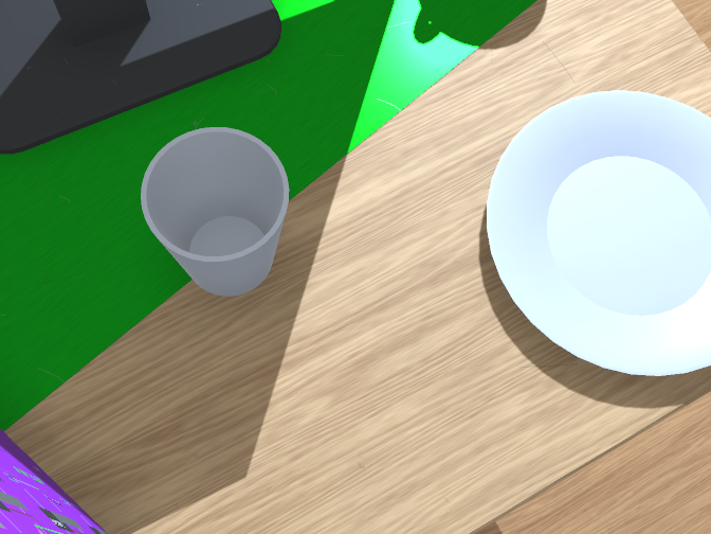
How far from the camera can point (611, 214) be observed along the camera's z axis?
2.109ft

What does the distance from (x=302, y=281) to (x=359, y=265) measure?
0.038m

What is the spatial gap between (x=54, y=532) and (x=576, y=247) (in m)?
0.378

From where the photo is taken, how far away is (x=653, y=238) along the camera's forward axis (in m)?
0.638

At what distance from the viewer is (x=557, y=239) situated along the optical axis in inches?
25.00

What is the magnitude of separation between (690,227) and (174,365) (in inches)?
13.80

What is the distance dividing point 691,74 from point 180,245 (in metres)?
0.381

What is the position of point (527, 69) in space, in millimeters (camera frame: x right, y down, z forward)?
(122, -140, 682)

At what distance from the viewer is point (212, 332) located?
60.8 centimetres

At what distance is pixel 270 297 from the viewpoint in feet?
2.025

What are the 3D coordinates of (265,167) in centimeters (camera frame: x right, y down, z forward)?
(-5.2, -5.7, 55.8)

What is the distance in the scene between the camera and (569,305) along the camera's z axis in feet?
2.015

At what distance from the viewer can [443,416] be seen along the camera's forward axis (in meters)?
0.596

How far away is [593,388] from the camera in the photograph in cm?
60.7
